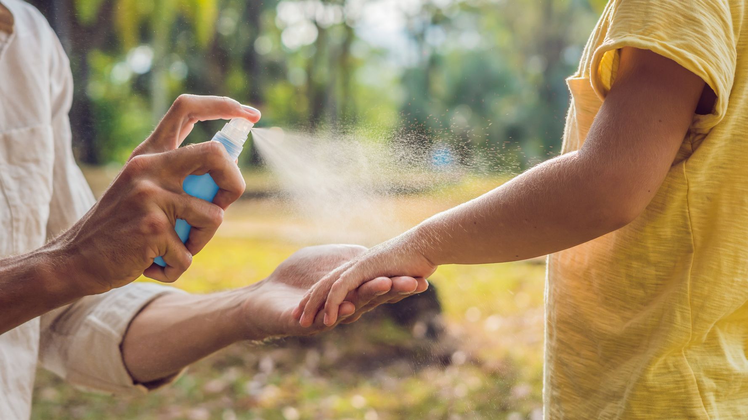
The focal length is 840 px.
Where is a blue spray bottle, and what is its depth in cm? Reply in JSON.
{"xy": [205, 181], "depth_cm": 67.5}
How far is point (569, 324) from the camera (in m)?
0.719
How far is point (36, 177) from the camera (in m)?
0.849
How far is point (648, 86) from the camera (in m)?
0.604
